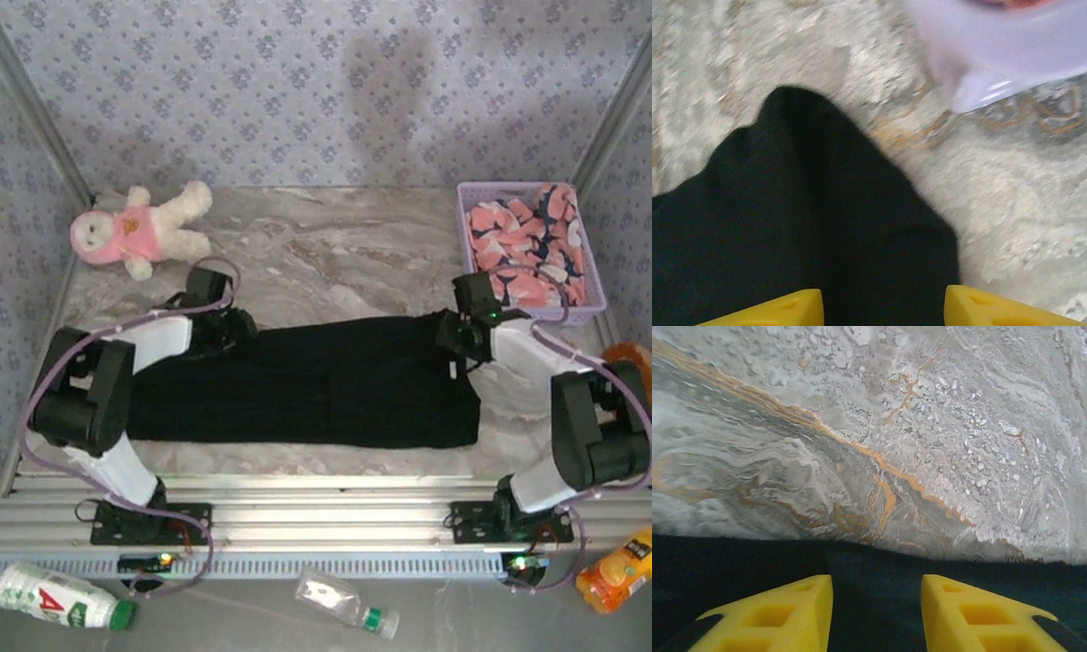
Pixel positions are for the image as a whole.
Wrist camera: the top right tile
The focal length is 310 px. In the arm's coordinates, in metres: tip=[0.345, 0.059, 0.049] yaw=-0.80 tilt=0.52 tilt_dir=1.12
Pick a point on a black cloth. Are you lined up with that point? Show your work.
Black cloth: pixel (802, 211)
Where the gripper would land: (897, 279)
Offset right in the picture ≈ -0.038 m
Offset up in the picture ≈ 0.027 m
Picture right, in the arm's axes = (cos(yaw), sin(yaw)) = (cos(-0.80), sin(-0.80)) = (0.697, -0.717)
Picture up, in the arm's axes = (-sin(yaw), cos(yaw)) = (0.717, 0.697)
Move = offset right × picture right + offset up × picture up = -0.038 × (0.697, -0.717) + 0.027 × (0.717, 0.697) = (-0.007, 0.046) m
Target = tip + move = (0.345, 0.059) + (-0.007, 0.046) = (0.338, 0.105) m
Distance to move = √((-0.007)² + 0.046²) = 0.047 m
Lined up (within 0.02 m)? 0.047 ≥ 0.02, so no
